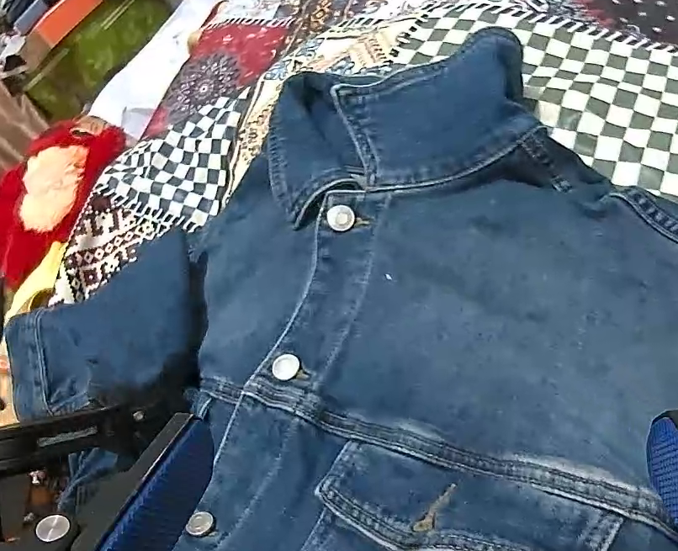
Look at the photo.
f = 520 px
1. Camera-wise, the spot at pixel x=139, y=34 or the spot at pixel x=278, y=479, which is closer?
The spot at pixel x=278, y=479.
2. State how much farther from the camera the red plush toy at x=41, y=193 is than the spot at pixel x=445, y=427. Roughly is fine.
45 cm.
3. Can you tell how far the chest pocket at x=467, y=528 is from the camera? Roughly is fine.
18 cm.
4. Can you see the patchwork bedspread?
Yes.
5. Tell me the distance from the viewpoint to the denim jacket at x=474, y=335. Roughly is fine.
24 cm.
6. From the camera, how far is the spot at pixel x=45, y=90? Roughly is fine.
152 cm.
